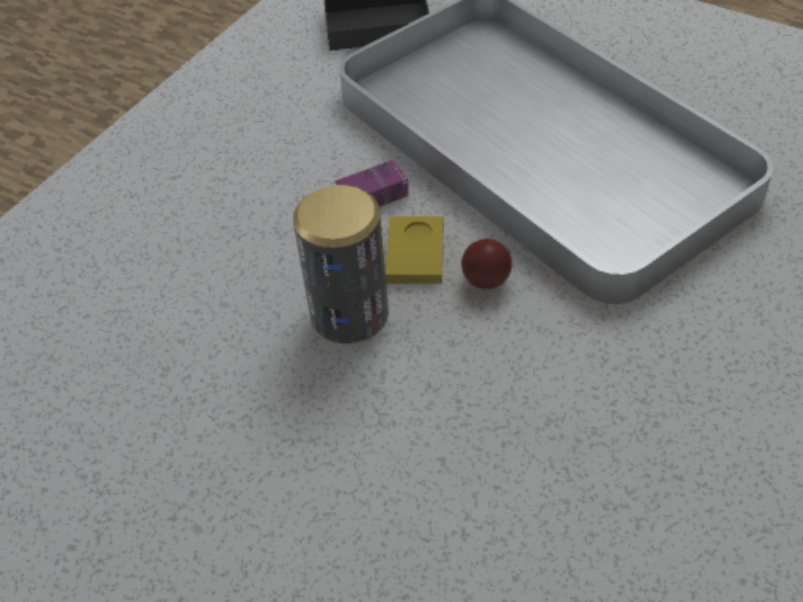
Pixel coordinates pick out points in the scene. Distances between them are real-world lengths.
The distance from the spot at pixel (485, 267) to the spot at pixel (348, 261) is 134 mm.
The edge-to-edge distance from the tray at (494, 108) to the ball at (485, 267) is 31 mm.
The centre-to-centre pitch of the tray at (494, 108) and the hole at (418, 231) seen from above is 173 mm.
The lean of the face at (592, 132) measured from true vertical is 90 deg.
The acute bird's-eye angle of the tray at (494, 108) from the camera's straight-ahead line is 36 deg.
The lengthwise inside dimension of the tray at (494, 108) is 386 mm.
